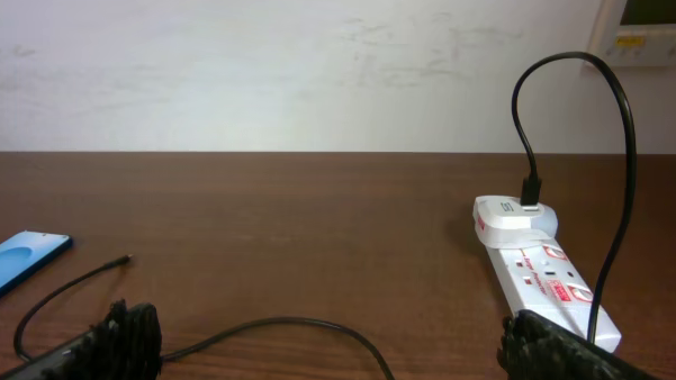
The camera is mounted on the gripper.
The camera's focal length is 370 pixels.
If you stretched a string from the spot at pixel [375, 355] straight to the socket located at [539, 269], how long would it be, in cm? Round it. Estimated: 17 cm.
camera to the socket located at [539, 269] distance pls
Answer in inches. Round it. Approximately 13 in.
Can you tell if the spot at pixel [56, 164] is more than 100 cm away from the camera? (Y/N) N
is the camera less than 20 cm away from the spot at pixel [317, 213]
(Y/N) N
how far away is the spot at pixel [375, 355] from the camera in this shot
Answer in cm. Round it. 28 cm.
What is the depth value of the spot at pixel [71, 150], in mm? Roughly 667 mm.
